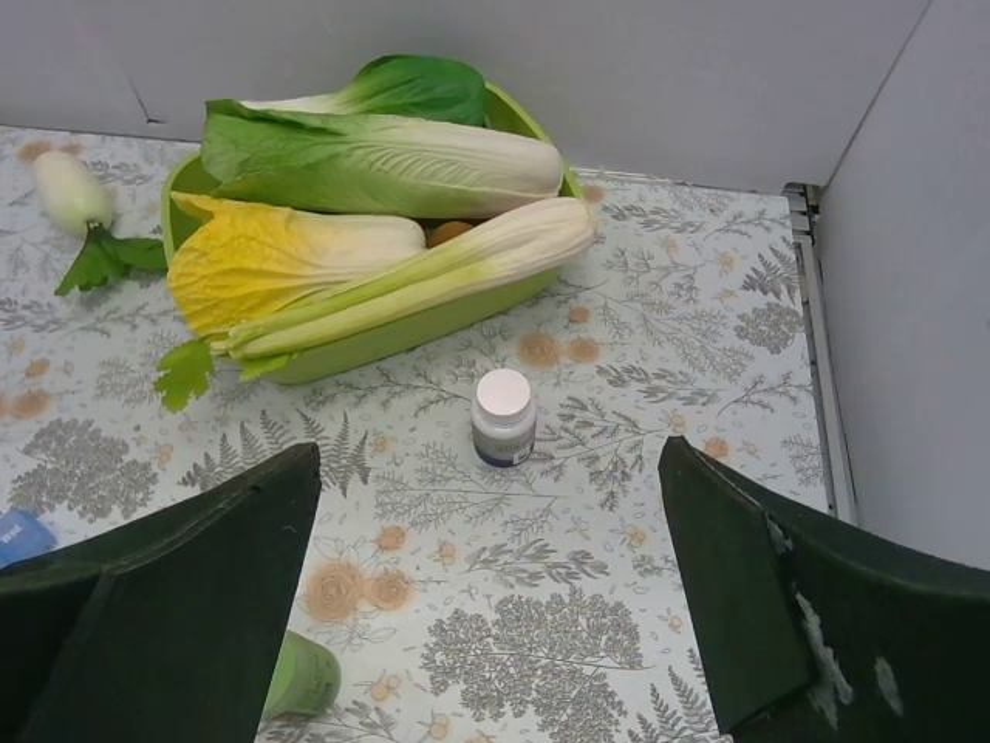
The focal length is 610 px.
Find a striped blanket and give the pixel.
No striped blanket in this image

Locate the white-capped bottle with one point.
(505, 418)

